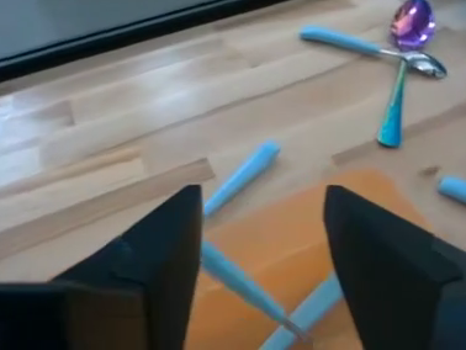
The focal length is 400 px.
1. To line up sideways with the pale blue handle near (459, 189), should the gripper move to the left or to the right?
Right
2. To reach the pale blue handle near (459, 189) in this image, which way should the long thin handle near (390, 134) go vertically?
Down
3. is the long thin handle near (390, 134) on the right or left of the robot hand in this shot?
Right
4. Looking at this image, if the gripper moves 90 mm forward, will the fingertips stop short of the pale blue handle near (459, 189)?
Yes
